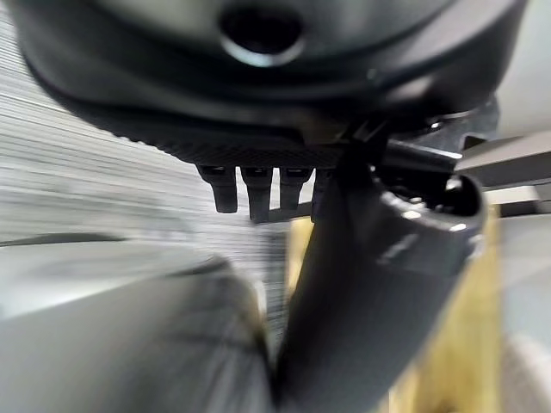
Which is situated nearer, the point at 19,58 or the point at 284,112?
the point at 284,112

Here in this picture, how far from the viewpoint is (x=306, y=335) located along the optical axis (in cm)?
7.8

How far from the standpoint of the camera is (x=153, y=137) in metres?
0.07

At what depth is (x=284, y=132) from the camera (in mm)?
63

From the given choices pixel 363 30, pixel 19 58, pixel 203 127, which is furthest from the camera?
pixel 19 58

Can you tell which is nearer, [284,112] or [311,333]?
[284,112]

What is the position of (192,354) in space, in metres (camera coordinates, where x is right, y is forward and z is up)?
(-0.067, 0.184, -0.096)

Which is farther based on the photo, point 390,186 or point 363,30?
point 390,186

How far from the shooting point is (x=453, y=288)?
62mm

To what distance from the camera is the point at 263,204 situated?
162mm

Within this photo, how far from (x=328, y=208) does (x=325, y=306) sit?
2.6 cm

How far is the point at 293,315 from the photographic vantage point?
0.08 metres

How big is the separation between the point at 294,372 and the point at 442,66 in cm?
9.0

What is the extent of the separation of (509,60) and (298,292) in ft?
0.25

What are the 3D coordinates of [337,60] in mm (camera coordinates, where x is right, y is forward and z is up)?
(9, 45, 27)

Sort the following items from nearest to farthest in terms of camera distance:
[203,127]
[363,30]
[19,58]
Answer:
[363,30] < [203,127] < [19,58]

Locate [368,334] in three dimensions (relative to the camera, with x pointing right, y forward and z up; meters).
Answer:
(0.021, 0.067, -0.030)

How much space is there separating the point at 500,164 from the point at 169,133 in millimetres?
308

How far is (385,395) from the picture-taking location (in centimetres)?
7.9

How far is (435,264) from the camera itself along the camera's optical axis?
57 millimetres

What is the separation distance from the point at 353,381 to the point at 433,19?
8.5cm

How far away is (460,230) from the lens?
0.05 metres
